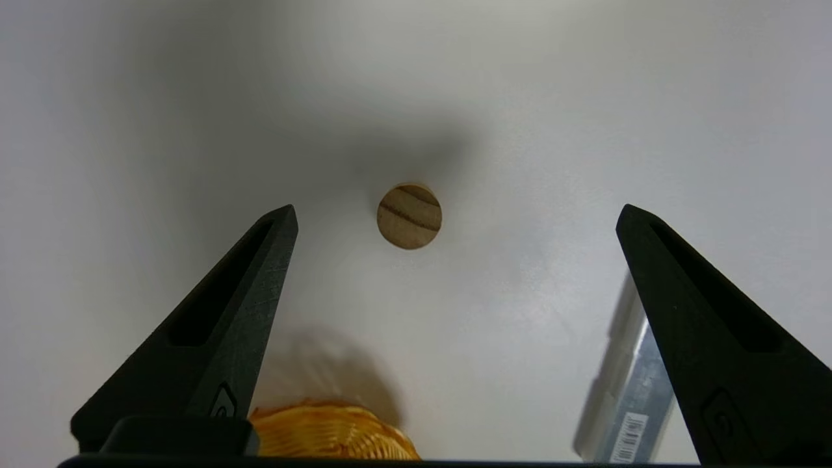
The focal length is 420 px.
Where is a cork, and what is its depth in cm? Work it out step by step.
Pixel: (409, 216)
Edge pixels: (376, 216), (442, 216)
Size in the image = 442 - 376 = 66 px
Physical size ~ 3.2 cm
Distance from the camera = focal length * physical size / size in the image = 420 * 3.2 / 66 = 20.4 cm
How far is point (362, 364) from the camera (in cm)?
24.3
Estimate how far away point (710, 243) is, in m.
0.23
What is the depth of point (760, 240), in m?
0.23
